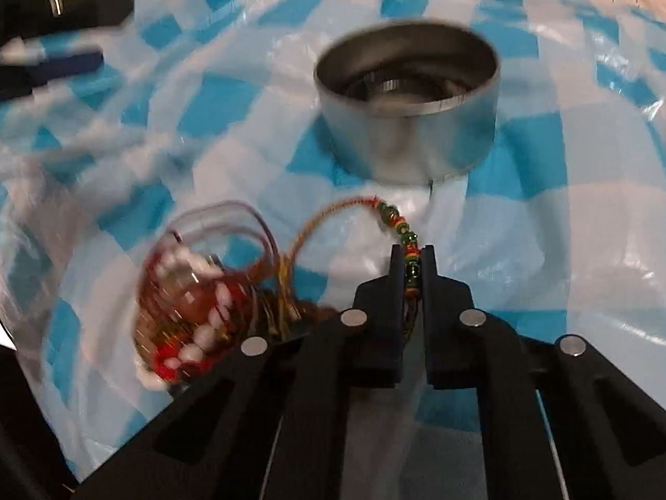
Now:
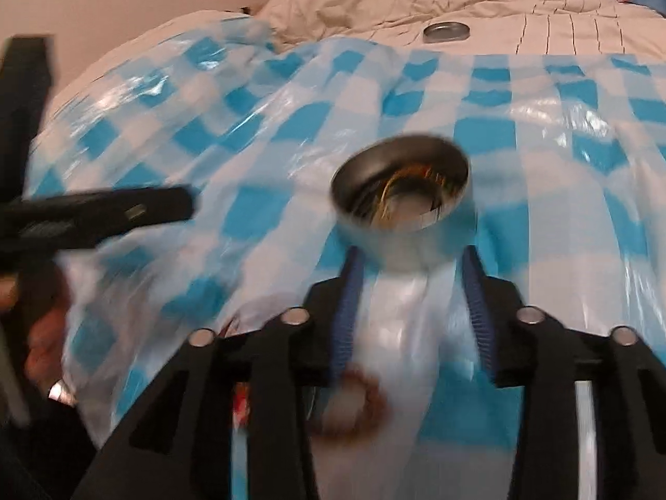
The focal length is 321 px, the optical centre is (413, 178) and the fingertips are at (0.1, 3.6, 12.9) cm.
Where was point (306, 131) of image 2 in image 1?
[292, 17]
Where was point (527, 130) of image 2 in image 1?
[550, 46]
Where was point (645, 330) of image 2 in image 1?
out of view
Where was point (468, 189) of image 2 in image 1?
[494, 83]
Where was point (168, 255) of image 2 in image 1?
[113, 156]
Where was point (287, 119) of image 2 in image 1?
[271, 7]
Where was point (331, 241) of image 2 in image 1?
[308, 138]
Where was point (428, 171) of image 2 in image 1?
[434, 72]
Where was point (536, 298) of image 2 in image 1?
[576, 224]
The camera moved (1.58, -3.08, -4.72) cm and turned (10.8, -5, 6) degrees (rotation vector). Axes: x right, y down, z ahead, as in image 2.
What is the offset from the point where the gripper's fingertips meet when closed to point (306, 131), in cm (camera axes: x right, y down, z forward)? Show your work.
Same point in image 1: (292, 17)
Lens distortion: too large to triangulate
Depth by eye ≈ 29.6 cm
Right of the camera ≈ -10.3 cm
Down from the camera ≈ -4.6 cm
Offset = (right, down, depth) − fingertips = (-10.3, -4.6, 29.6) − (0.1, 3.6, 12.9) = (-10.4, -8.2, 16.7) cm
Would closing now pinch that exact spot? no
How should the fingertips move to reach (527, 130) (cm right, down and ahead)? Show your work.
Same point in image 1: (550, 46)
Lens distortion: too large to triangulate
Depth by eye ≈ 28.0 cm
Right of the camera ≈ 10.6 cm
Down from the camera ≈ -4.4 cm
Offset = (right, down, depth) − fingertips = (10.6, -4.4, 28.0) − (0.1, 3.6, 12.9) = (10.5, -8.0, 15.1) cm
Would closing now pinch that exact spot? no
